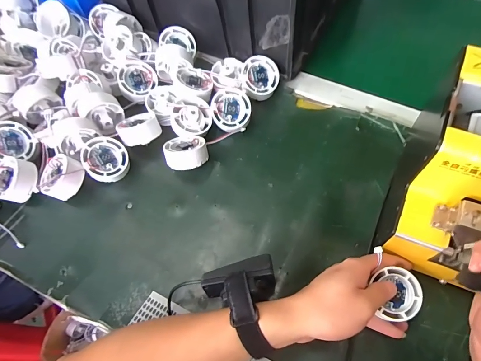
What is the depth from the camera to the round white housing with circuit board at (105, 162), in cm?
40.2
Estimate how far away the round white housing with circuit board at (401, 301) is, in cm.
31.4
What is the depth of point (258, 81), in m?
0.437
